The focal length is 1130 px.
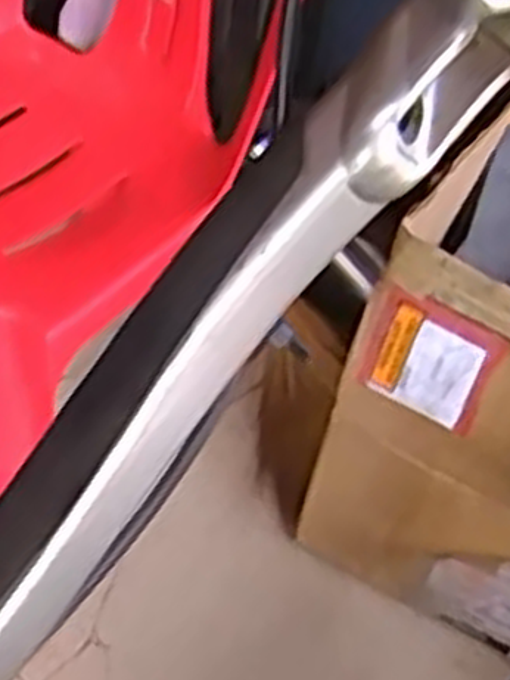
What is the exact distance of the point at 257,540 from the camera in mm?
1264

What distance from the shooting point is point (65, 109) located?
1142mm

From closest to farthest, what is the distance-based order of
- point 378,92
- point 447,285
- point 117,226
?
point 378,92, point 447,285, point 117,226

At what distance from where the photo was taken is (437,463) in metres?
1.07

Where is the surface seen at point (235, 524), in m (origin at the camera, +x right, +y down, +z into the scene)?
(-0.023, 0.198, 1.245)

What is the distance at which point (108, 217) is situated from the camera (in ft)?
3.55

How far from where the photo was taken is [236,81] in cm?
119.3

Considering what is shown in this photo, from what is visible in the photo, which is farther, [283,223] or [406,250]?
[406,250]

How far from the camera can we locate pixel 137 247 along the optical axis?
1.06m

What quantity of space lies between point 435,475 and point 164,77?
47.8 cm

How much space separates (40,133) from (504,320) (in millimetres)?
506

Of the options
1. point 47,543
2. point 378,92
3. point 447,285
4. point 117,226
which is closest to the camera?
point 378,92

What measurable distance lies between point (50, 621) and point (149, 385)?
0.06 metres

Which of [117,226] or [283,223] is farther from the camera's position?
[117,226]

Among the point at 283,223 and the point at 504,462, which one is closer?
the point at 283,223

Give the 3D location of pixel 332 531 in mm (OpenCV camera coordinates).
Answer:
(80, 200, 1222)

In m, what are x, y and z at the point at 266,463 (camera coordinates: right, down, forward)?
(0.012, 0.145, 1.351)

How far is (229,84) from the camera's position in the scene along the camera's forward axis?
3.939 ft

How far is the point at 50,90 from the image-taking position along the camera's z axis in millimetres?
1151

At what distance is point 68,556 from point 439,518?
886 mm

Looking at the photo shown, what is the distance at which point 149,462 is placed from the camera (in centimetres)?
25.4

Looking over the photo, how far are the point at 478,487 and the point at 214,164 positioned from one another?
387mm

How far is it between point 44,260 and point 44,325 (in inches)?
3.16
